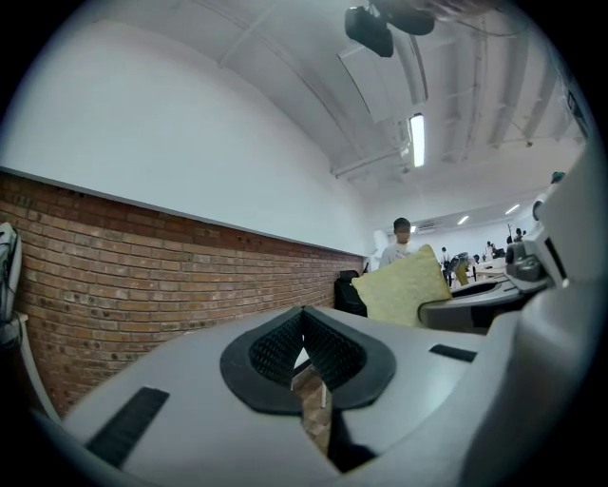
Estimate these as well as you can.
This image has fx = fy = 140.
Estimate the depth separation of point (277, 280) relative to the bread at (407, 285). 3.5 feet, approximately.
Estimate the depth separation of point (429, 201) relative to point (418, 269). 8.5 feet, approximately.
Estimate the depth separation of point (336, 168) relative to point (207, 341). 7.5 feet, approximately.
Estimate the depth separation of point (375, 171) relative to point (359, 128). 2.9 feet, approximately.
